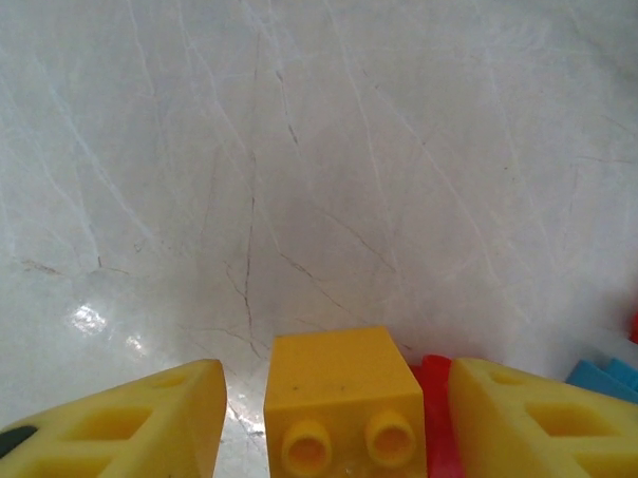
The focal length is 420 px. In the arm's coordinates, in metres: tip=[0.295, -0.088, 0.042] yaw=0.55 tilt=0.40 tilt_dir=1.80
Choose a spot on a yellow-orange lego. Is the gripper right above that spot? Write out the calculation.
Yellow-orange lego: pixel (343, 396)
Spot straight below the gripper: (335, 382)
Offset right in the image: about 0.000 m
Offset up in the image: about 0.002 m
Image right, in the arm's axes = (cos(yaw), sin(yaw)) = (cos(0.55), sin(0.55)) = (0.853, 0.523)
Image up, in the arm's axes = (-sin(yaw), cos(yaw)) = (-0.523, 0.853)
Move = offset right * image right + offset up * image up = 0.000 * (0.853, 0.523) + 0.002 * (-0.523, 0.853) = (-0.001, 0.002) m
Target = tip + move = (0.295, -0.088) + (-0.001, 0.002) = (0.294, -0.086) m
Length of the move = sqrt((-0.001)^2 + 0.002^2) = 0.002 m
Lined up (within 0.02 m)? 0.002 < 0.02, so yes
